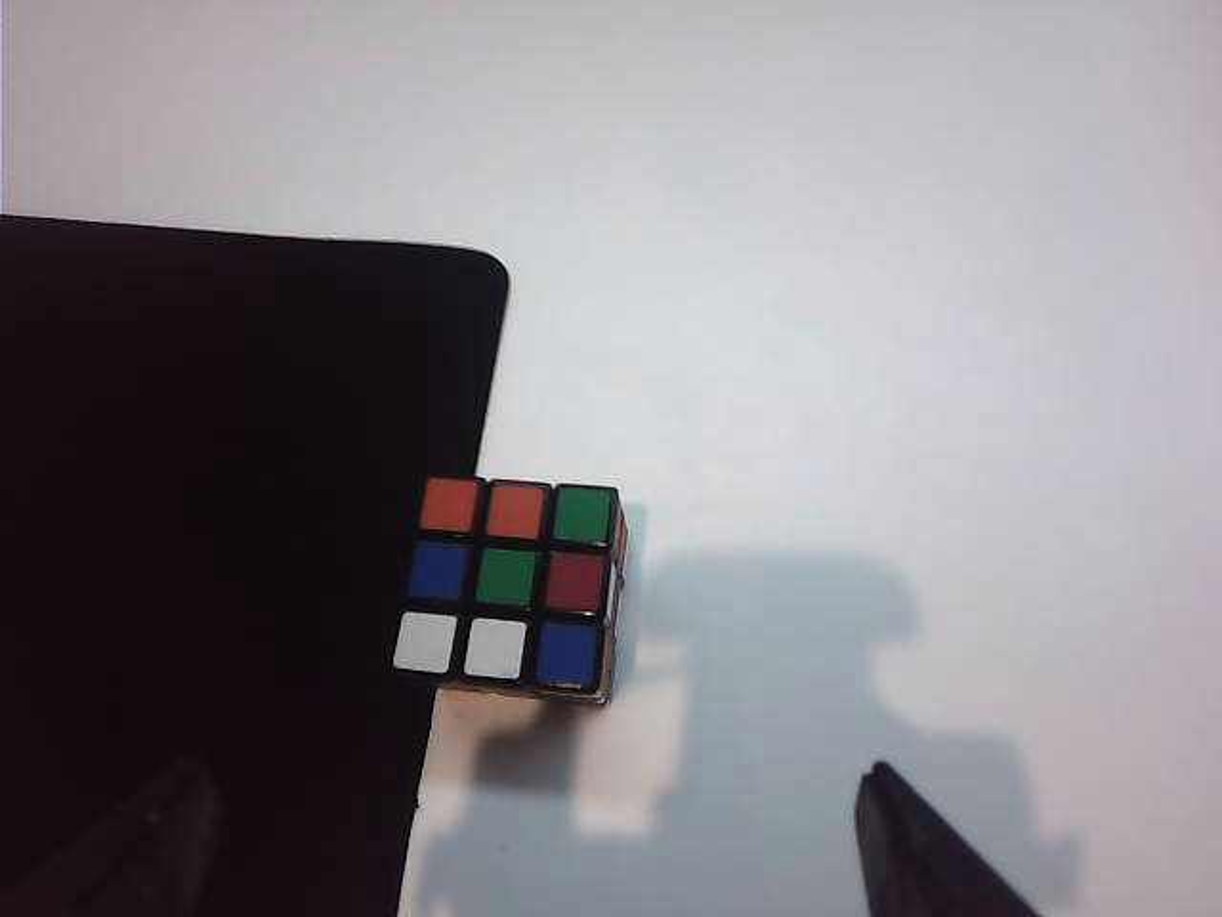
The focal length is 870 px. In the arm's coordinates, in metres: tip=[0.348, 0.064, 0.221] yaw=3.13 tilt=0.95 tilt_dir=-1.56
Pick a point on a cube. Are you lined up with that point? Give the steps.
Cube: pixel (516, 572)
Going straight down, the gripper lands at: (611, 815)
Offset right in the image: about -0.026 m
Offset up in the image: about 0.060 m
Image right, in the arm's axes = (cos(yaw), sin(yaw)) = (cos(3.13), sin(3.13)) = (-1.000, 0.012)
Image up, in the arm's axes = (-sin(yaw), cos(yaw)) = (-0.012, -1.000)
Move = offset right * image right + offset up * image up = -0.026 * (-1.000, 0.012) + 0.060 * (-0.012, -1.000) = (0.025, -0.060) m
New position = tip + move = (0.348, 0.064) + (0.025, -0.060) = (0.373, 0.004) m
Length of the move = sqrt(0.025^2 + (-0.060)^2) = 0.065 m
Lined up (within 0.02 m)? 0.065 >= 0.02, so no
